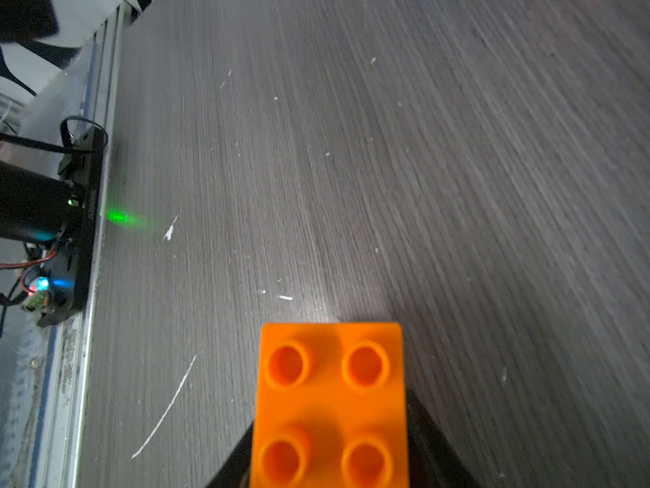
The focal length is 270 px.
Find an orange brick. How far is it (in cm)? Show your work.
Pixel: (330, 436)
Edges: (256, 405), (404, 405)
Apparent span = 404 - 256 = 148 px
Physical span ≈ 3.3 cm
Distance = focal length × physical span / apparent span = 270 × 3.3 / 148 = 6.0 cm
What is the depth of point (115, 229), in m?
0.256
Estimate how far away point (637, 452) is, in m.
0.079
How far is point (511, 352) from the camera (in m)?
0.098
